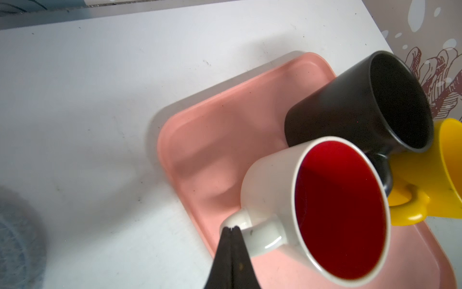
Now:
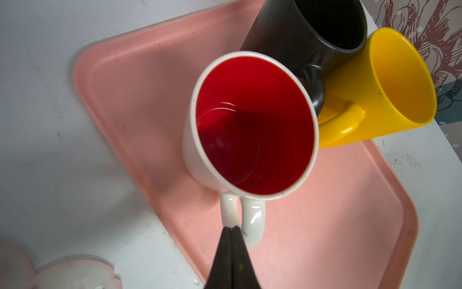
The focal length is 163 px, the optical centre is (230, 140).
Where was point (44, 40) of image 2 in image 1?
[128, 106]
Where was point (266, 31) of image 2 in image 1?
[337, 116]
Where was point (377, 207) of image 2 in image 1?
[416, 267]
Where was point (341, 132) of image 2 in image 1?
[409, 218]
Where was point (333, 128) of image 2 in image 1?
[402, 215]
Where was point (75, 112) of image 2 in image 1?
[153, 175]
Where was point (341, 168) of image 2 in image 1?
hidden
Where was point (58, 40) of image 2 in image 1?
[140, 105]
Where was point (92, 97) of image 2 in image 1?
[169, 161]
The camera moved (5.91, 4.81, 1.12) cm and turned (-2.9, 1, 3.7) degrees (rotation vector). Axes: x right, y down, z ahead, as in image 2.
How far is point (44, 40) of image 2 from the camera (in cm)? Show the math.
In image 1: (128, 106)
Lens distortion: small, but non-square pixels can throw off triangulation
Depth by eye ≈ 13.8 cm
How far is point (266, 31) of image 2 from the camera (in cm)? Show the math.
In image 1: (337, 116)
Lens distortion: small, but non-square pixels can throw off triangulation
Depth by eye ≈ 12.8 cm
